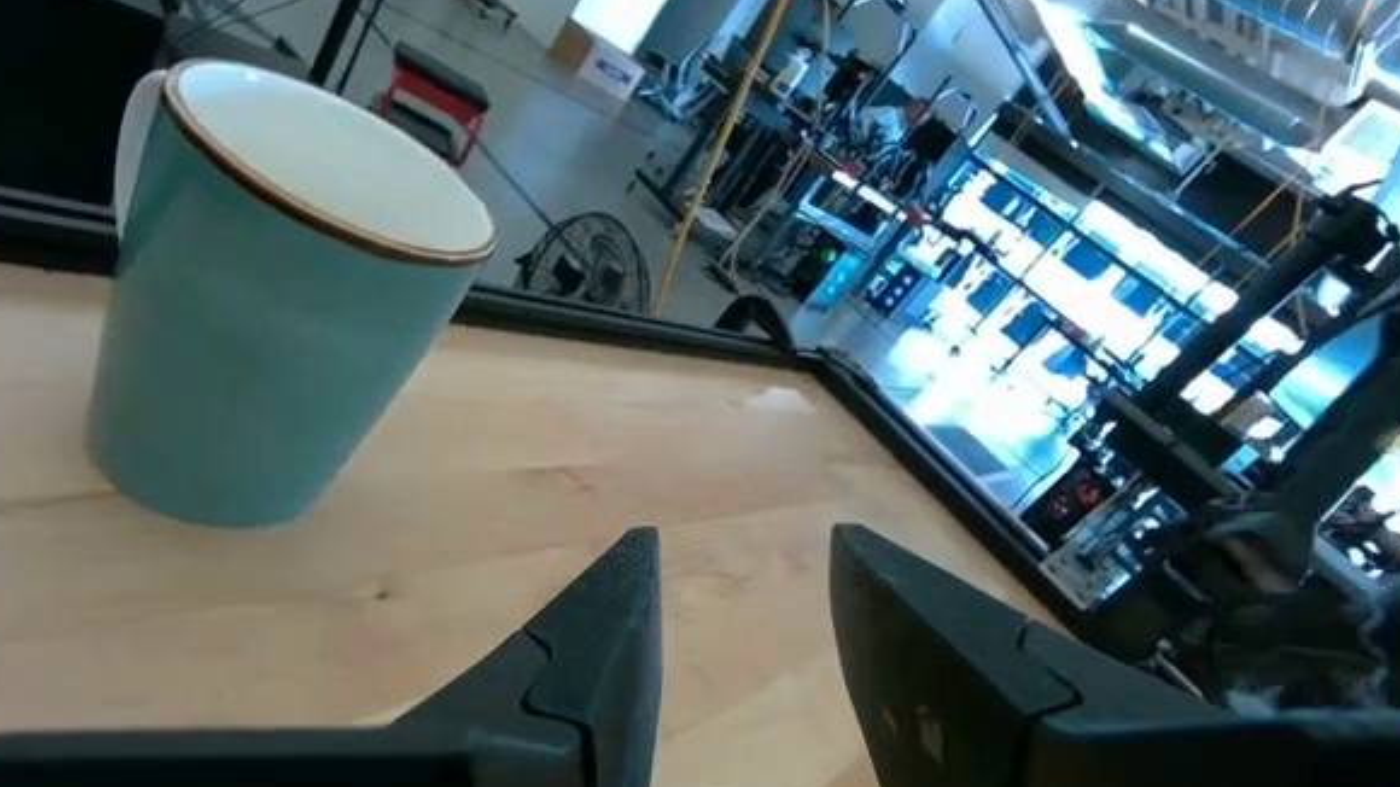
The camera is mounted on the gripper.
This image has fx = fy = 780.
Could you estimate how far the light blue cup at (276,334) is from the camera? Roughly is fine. 21 cm
